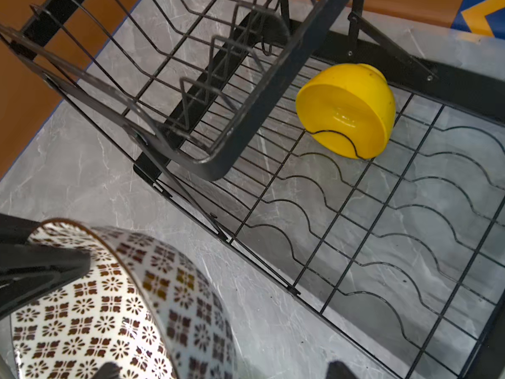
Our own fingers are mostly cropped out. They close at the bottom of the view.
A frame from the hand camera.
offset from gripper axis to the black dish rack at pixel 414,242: right by 20.8 cm, down by 7.9 cm
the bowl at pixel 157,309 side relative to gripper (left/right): left
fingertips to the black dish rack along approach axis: 20.2 cm
